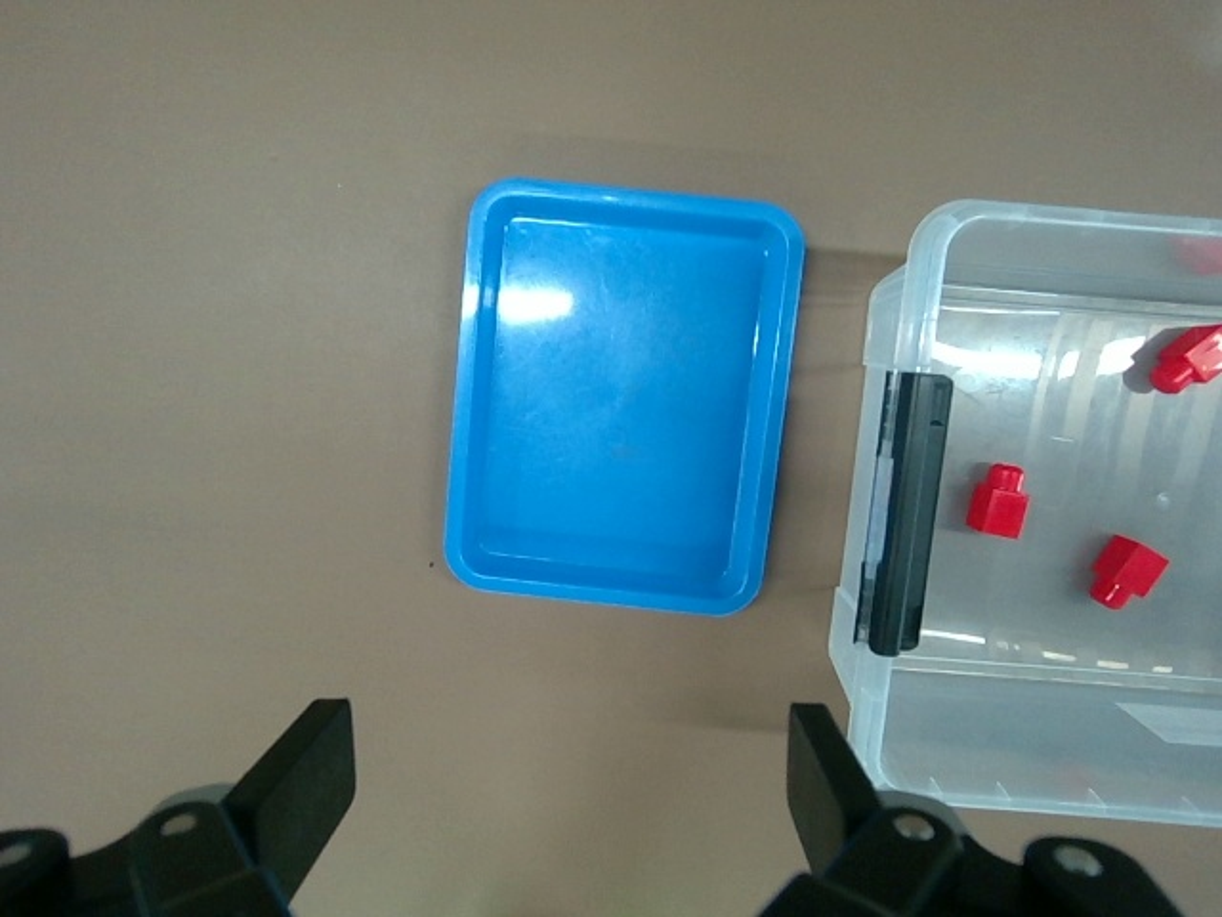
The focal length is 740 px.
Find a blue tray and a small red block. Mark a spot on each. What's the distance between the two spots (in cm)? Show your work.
Blue tray: pixel (625, 339), depth ≈ 61.2 cm
Small red block: pixel (1190, 362), depth ≈ 56.8 cm
Gap in the image plane ≈ 43.8 cm
Depth gap = 61.2 − 56.8 = 4.4 cm
Total distance = √(gap in the image plane² + depth gap²) = √(43.8² + 4.4²) = 44.0 cm
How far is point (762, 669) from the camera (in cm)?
64.9
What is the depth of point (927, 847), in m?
0.100
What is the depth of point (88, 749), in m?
0.672
